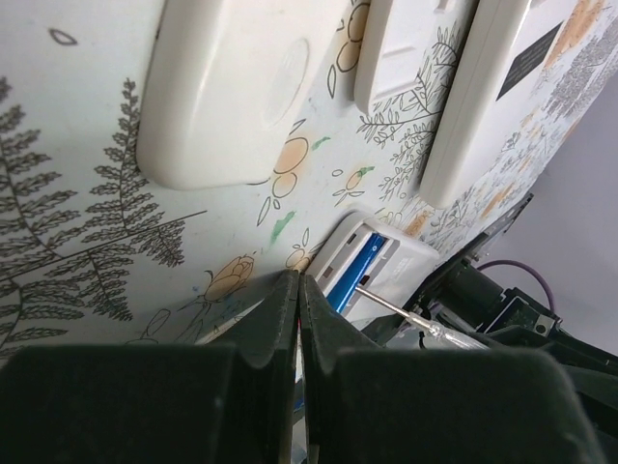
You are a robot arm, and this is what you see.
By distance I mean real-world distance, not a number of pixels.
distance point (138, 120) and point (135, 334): 6.2 cm
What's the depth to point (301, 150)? 10.6 cm
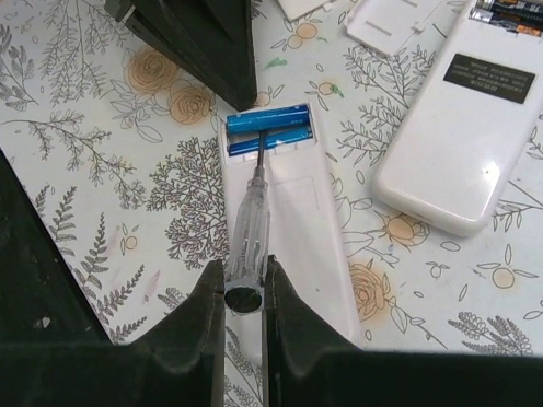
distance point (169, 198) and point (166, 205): 0.4 cm
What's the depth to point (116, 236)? 24.0 cm
